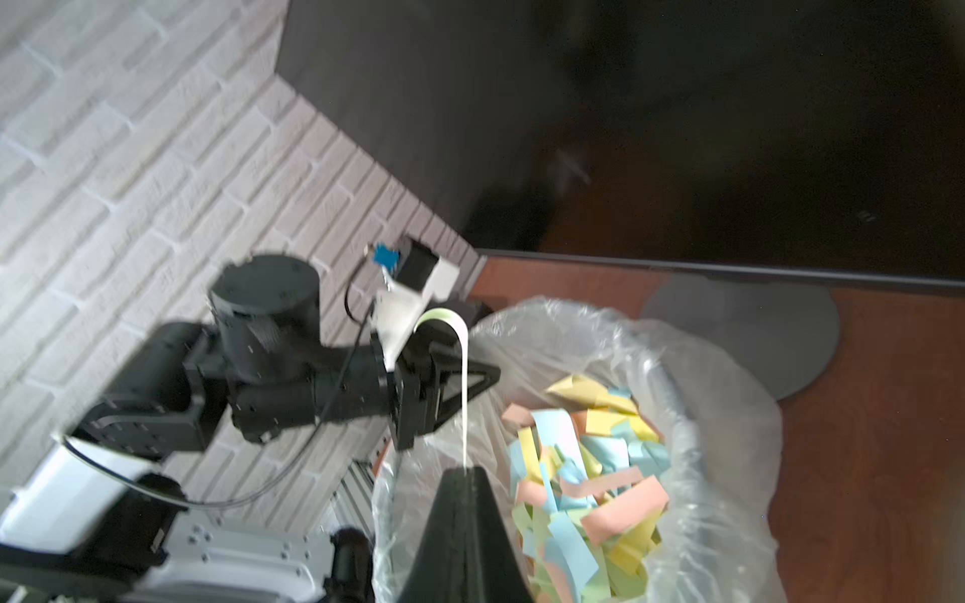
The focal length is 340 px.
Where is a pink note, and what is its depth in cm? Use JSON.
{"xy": [621, 478], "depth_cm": 27.8}
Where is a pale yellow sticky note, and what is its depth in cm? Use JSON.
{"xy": [531, 459], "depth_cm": 32.7}
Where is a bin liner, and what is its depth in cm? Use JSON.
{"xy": [544, 340], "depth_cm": 29.0}
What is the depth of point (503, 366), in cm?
32.3
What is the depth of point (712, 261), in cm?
28.4
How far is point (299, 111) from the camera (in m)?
0.687
